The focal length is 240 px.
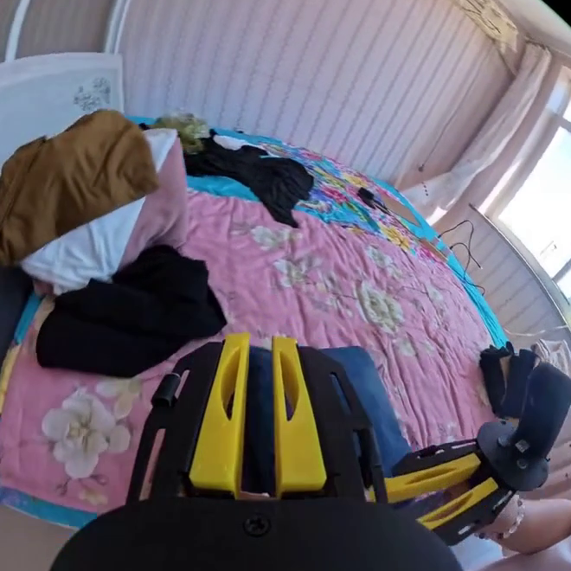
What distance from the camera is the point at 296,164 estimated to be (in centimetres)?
119.0

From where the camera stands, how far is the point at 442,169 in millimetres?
1945

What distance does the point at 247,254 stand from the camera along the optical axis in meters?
0.638

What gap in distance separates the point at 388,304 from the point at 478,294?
0.967 meters

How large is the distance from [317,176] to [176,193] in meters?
1.099

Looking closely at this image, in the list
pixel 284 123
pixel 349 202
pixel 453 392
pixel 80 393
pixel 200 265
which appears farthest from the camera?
pixel 284 123

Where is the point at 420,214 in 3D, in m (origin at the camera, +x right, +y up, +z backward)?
(1.197, 0.676, -1.998)

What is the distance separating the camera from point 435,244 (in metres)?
1.348

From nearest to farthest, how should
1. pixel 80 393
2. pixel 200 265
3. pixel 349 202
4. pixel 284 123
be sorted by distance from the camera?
pixel 80 393 → pixel 200 265 → pixel 349 202 → pixel 284 123

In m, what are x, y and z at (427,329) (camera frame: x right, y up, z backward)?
(0.482, -0.128, -0.738)

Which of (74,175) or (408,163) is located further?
(408,163)

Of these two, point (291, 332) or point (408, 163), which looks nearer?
point (291, 332)

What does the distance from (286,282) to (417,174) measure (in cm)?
213.4

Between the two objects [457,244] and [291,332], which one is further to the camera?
[457,244]

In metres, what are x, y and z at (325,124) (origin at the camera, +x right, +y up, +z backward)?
(0.331, 1.298, -1.746)

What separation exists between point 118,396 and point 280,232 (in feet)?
2.108

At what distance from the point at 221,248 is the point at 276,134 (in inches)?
63.79

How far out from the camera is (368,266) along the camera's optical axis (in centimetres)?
84.4

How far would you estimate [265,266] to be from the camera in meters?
0.636

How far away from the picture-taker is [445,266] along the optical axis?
4.119 feet

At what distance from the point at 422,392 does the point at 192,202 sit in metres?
0.860

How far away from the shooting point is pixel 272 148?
60.83 inches

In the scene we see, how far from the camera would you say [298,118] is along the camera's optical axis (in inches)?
67.26
